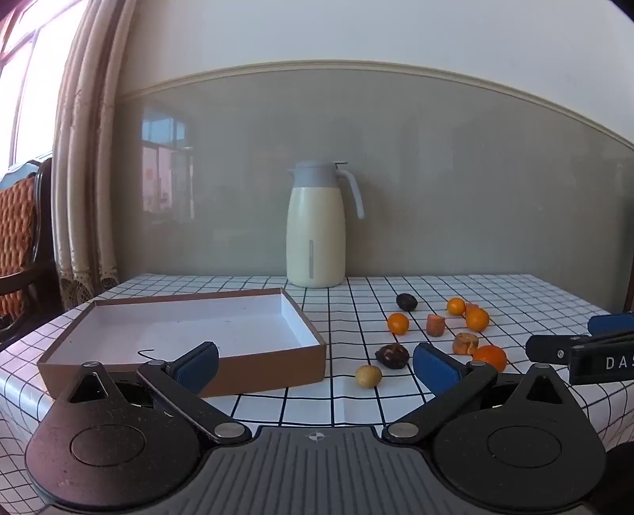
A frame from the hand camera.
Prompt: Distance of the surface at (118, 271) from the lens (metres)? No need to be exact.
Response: Roughly 0.76 metres

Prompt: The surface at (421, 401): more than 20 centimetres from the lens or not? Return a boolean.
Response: True

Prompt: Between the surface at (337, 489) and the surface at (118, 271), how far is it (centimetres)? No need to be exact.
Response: Roughly 94 centimetres

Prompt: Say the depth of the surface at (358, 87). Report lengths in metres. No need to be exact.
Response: Roughly 0.64 metres

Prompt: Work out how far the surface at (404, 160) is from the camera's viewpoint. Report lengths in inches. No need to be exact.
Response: Roughly 27 inches

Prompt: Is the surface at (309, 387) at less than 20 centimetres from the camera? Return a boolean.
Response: False

